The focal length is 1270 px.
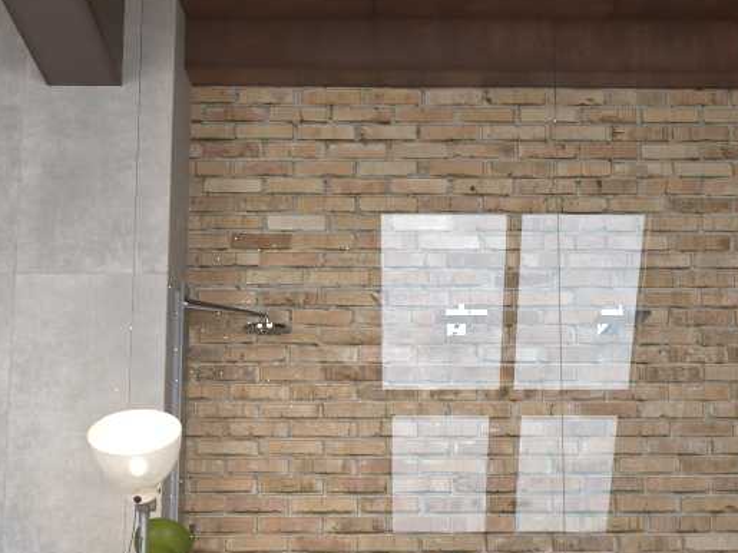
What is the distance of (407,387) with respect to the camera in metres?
4.14

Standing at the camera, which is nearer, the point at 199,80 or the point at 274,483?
the point at 274,483

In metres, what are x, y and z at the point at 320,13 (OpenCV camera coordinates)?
(-0.16, -0.90, 4.43)

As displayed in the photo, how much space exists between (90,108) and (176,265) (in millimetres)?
1102

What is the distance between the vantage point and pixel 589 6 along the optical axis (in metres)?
4.42

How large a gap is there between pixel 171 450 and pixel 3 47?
7.41 feet

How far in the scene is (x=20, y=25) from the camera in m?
4.66

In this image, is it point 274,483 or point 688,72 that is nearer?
point 274,483

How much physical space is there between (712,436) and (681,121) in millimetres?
1078

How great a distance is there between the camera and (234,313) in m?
4.21

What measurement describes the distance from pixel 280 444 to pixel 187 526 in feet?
1.29

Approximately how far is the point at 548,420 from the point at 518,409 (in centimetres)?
11

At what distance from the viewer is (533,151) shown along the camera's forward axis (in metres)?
4.31

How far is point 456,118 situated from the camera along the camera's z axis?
4340 mm

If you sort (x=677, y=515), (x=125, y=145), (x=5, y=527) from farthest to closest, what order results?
(x=125, y=145)
(x=5, y=527)
(x=677, y=515)

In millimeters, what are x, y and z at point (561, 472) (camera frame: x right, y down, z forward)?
(622, 633, 4064)

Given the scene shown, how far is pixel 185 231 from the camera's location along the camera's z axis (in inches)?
168

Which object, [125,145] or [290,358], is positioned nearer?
[290,358]

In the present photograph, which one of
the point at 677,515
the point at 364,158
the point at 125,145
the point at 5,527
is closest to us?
the point at 677,515

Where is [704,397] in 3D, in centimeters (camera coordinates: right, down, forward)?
(110, 40, 411)

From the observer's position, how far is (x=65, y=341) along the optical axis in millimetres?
4841

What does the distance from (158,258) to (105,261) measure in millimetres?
723

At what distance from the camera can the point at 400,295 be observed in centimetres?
421
